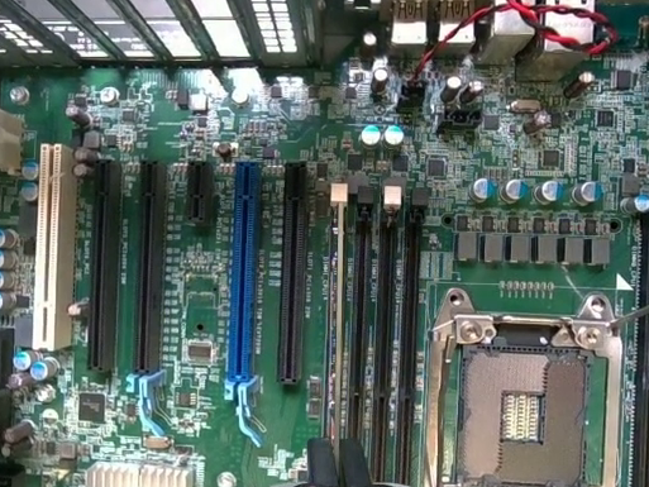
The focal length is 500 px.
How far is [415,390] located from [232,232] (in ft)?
0.334

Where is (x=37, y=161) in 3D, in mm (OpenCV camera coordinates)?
(-127, -36, 214)

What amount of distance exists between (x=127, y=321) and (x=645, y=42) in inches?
9.61

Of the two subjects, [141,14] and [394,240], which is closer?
[141,14]

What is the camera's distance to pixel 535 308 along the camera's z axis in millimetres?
207

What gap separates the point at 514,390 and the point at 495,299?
0.038 metres

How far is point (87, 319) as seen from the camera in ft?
0.673

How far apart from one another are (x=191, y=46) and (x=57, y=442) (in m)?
0.181

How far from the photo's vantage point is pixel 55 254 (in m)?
0.200

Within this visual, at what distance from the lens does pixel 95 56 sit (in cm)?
21.0

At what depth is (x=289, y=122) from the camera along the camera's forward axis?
215mm

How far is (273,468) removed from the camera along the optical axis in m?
0.207

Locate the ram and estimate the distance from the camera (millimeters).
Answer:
(337,326), 201 millimeters

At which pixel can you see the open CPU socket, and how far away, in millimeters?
[521,416], 204 millimeters

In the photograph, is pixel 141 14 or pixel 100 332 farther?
pixel 100 332

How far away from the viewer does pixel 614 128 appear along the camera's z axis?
21.1cm

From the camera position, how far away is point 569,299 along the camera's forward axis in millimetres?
207

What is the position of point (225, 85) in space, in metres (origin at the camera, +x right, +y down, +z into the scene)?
(-0.043, -0.068, 0.217)
